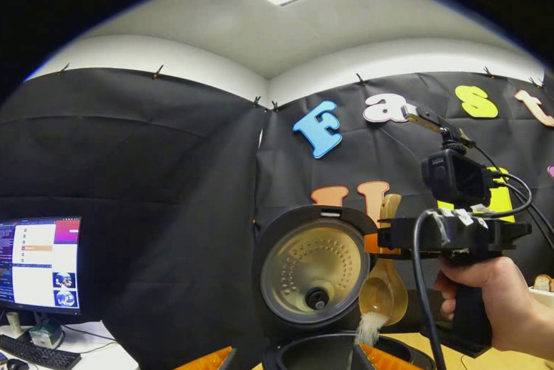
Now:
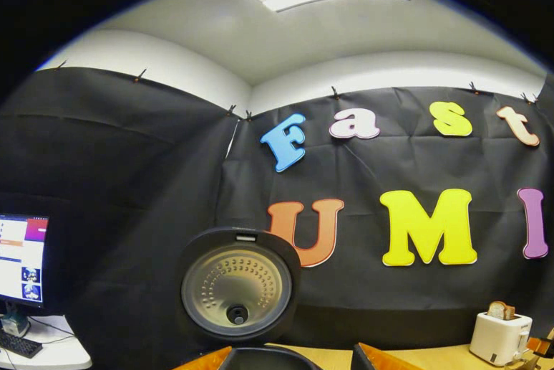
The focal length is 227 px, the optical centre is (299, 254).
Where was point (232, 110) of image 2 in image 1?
[257, 101]
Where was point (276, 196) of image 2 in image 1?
[318, 182]
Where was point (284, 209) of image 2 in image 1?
[328, 194]
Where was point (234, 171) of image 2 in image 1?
[269, 160]
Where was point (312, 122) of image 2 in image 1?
[343, 108]
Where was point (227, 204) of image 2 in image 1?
[266, 193]
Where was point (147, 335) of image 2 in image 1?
[193, 334]
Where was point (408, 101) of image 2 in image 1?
[433, 85]
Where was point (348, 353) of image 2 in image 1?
[406, 336]
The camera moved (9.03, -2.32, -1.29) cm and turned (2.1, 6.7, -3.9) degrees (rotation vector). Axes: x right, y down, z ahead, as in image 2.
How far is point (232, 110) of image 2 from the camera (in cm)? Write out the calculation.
Match in image 1: (257, 101)
Lens distortion: too large to triangulate
Depth: about 96.0 cm
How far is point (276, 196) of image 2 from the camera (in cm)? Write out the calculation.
Match in image 1: (318, 182)
Lens distortion: too large to triangulate
Depth: about 90.8 cm
